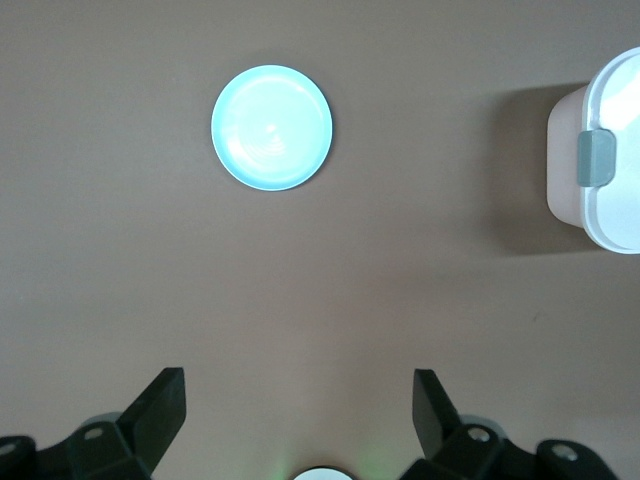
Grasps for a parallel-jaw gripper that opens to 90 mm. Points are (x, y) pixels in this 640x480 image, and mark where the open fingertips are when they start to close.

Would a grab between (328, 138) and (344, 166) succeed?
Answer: No

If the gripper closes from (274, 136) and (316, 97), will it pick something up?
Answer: No

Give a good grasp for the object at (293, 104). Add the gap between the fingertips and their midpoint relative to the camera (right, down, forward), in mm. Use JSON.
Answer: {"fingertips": [[278, 123], [322, 86]], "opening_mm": 87, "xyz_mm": [-35, -214, 595]}

